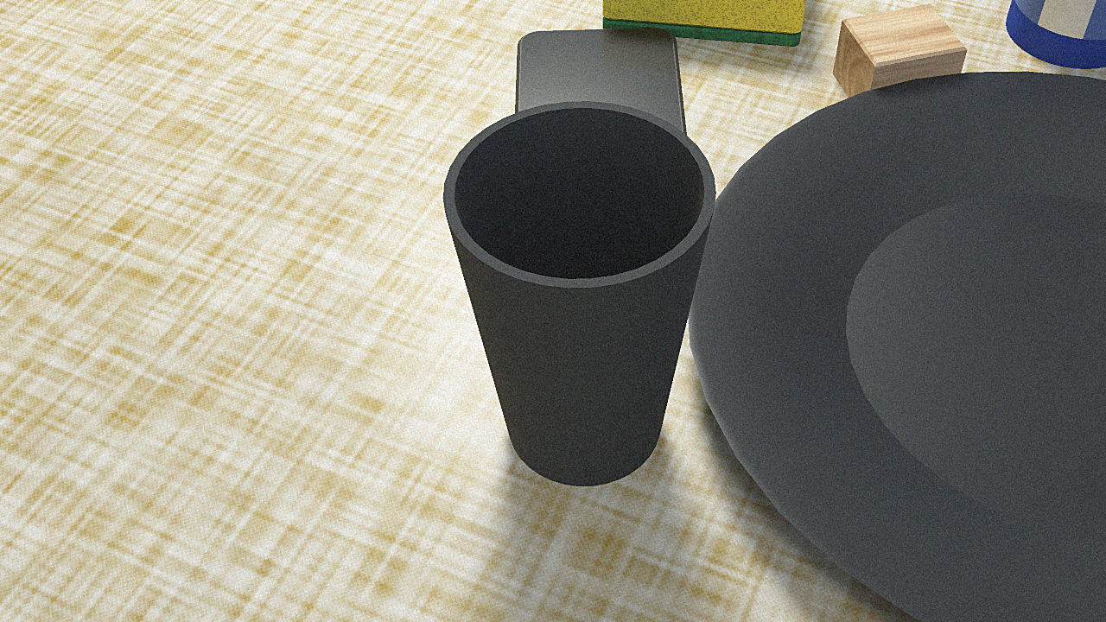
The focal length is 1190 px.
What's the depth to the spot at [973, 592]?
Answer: I'd estimate 13.1in.
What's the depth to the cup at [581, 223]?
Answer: I'd estimate 14.4in.
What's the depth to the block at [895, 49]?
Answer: I'd estimate 18.6in.
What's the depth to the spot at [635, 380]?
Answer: I'd estimate 13.1in.
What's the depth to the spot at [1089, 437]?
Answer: I'd estimate 14.9in.
